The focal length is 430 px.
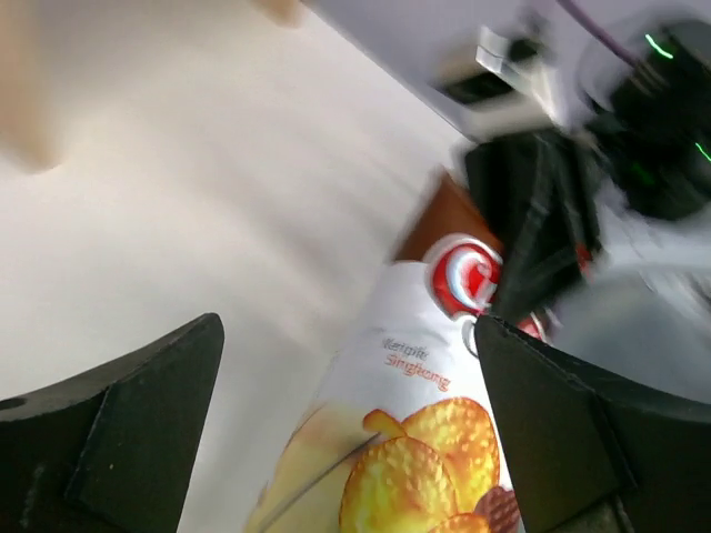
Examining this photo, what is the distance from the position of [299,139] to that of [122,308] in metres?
0.282

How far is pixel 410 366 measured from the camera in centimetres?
19.7

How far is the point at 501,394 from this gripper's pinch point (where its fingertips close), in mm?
53

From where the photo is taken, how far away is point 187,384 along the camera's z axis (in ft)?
0.384

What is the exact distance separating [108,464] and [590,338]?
2.080 feet

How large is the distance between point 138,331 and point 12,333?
8.3 cm

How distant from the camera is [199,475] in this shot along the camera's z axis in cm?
32.8

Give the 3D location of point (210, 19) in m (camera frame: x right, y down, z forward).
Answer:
(-0.186, -0.320, 0.545)

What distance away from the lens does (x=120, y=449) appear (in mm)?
84

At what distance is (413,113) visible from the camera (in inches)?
25.41

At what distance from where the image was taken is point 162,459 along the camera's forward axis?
0.336ft

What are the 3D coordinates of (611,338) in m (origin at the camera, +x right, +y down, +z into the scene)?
(0.362, 0.096, 0.612)

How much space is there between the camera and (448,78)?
26.4 centimetres

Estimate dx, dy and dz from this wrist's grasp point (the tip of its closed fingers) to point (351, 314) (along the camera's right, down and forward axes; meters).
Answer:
(-0.004, 0.026, 0.298)

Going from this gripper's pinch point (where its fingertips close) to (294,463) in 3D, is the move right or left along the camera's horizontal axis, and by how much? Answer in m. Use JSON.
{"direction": "left", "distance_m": 0.025}

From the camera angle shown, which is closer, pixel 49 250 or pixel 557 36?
pixel 49 250

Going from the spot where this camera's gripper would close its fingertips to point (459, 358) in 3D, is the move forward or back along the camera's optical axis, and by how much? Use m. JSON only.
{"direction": "forward", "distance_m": 0.054}

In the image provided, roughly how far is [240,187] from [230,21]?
0.262 m

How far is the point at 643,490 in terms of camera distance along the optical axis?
6.5 centimetres

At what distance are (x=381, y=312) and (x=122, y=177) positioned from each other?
1.030 feet

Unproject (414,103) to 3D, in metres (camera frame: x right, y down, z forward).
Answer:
(0.088, -0.253, 0.655)

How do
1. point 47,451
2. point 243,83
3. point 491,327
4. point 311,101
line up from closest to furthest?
point 47,451, point 491,327, point 243,83, point 311,101

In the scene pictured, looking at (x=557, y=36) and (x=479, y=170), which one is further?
(x=557, y=36)

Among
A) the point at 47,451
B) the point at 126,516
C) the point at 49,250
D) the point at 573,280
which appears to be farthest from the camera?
the point at 49,250

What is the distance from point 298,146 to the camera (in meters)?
0.516

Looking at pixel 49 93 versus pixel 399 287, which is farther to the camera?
pixel 49 93

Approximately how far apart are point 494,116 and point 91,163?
35.5 centimetres
